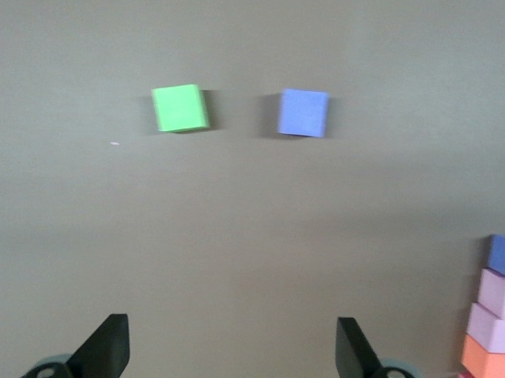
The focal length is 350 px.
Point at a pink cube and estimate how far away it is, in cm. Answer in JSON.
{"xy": [500, 336], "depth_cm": 56.2}
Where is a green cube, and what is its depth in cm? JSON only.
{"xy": [180, 108], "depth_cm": 49.9}
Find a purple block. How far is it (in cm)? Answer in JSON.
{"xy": [304, 108], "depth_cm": 49.8}
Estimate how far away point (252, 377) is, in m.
0.636
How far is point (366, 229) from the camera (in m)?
0.591
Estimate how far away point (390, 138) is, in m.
0.567
